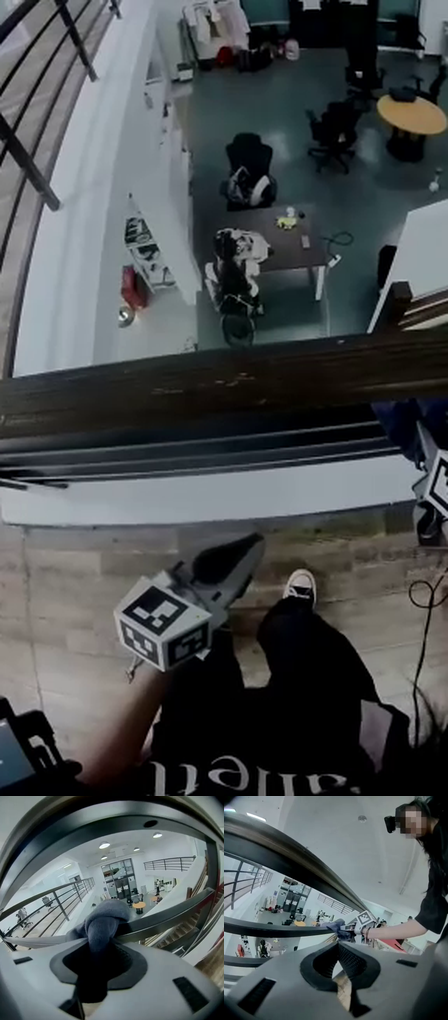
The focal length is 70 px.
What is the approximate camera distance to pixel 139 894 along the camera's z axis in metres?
8.365

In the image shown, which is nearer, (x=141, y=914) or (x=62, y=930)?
(x=62, y=930)

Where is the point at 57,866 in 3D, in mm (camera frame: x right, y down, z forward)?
(-3881, -3105, 3644)

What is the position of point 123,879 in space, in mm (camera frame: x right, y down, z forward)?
(1510, -3338, 8046)

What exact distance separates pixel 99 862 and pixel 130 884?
450.1 centimetres

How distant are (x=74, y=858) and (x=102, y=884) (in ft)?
16.665

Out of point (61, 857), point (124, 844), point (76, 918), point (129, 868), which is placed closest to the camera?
point (76, 918)

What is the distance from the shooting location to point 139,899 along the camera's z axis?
270.45 inches

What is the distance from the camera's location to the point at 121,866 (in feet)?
24.193

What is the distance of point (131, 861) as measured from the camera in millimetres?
7041

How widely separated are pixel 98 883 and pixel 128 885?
12.416 feet

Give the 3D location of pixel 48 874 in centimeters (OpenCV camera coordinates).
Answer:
(-484.3, -263.0, 362.8)

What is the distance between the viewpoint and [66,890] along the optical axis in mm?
4368

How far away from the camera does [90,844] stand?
3.179m

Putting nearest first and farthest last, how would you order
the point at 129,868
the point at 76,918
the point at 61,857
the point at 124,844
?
the point at 76,918, the point at 61,857, the point at 124,844, the point at 129,868

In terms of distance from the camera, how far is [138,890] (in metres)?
8.296

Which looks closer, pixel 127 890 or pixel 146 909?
pixel 146 909

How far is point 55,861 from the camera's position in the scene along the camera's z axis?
11.282 feet

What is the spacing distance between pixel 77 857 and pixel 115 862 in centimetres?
519.9

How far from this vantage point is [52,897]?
13.220 feet

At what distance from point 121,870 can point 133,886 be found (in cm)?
246.1

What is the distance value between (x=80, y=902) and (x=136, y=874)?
7252 millimetres

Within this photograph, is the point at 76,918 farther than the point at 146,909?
No
